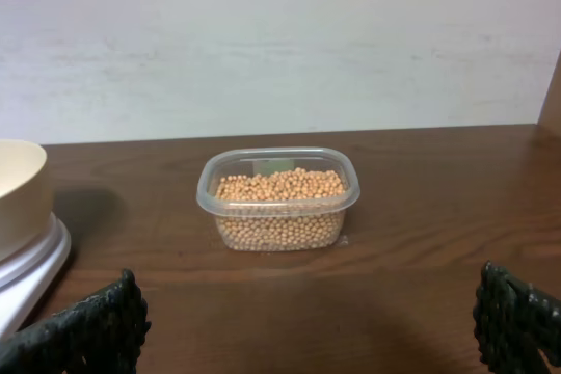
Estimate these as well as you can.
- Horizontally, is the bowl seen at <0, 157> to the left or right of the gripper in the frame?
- Left.
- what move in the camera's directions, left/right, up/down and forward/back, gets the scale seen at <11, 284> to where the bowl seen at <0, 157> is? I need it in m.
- Left: 0.060 meters, up: 0.112 meters, forward: 0.055 meters.
